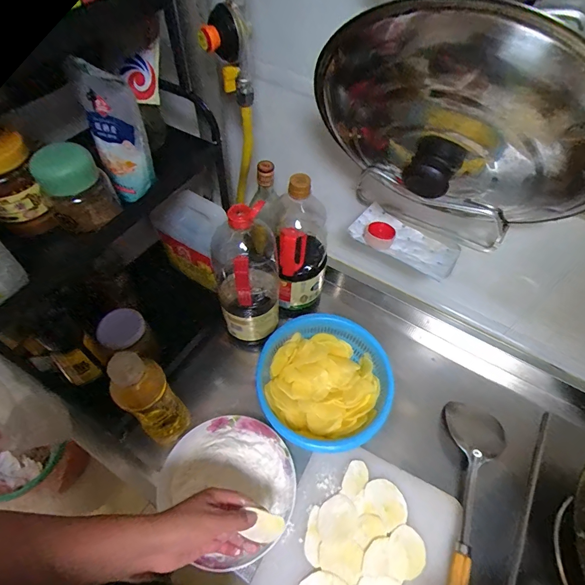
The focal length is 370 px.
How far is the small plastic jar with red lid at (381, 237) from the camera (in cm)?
56.2
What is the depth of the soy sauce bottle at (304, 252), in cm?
65.9
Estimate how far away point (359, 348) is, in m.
0.571
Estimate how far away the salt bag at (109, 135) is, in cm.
44.0
